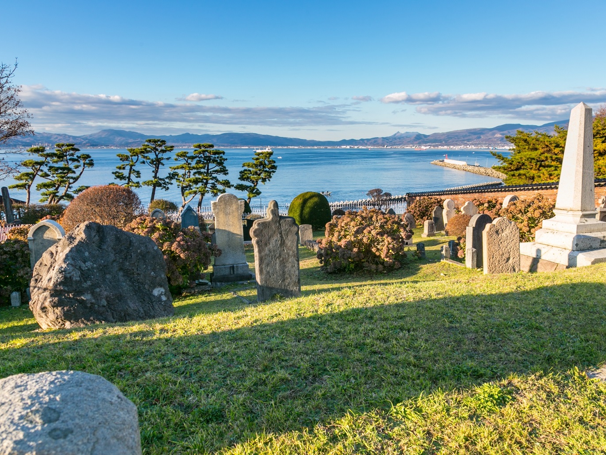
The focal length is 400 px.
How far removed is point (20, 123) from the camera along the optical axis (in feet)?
64.0

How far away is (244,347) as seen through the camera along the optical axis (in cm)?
399

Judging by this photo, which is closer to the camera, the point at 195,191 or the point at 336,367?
the point at 336,367

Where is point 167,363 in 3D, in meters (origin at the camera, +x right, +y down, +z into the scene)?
(-1.26, 1.26, 3.66)

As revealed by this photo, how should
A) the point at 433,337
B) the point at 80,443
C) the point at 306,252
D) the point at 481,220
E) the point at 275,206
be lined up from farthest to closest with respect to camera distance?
the point at 306,252
the point at 481,220
the point at 275,206
the point at 433,337
the point at 80,443

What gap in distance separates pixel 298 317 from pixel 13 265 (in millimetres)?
8266

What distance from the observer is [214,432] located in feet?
8.99

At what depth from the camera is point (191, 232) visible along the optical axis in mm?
9805

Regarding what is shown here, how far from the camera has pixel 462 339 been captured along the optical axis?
4.08m

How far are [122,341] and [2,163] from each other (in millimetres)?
21205

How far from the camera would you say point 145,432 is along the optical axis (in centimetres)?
271

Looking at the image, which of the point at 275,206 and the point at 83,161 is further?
the point at 83,161

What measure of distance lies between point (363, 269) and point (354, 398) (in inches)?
329

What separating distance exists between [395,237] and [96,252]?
24.6ft

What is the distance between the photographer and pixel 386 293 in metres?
6.12

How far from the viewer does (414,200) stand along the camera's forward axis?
22.7 meters

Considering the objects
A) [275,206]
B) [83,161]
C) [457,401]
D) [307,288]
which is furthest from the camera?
[83,161]

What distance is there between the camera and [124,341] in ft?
14.2

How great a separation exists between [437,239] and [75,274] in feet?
42.7

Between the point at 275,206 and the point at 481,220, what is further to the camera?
the point at 481,220

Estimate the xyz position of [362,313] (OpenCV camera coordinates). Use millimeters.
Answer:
(728, 1059, 4874)

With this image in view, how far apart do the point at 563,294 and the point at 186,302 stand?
277 inches

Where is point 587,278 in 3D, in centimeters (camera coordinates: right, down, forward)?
(453, 81, 638)
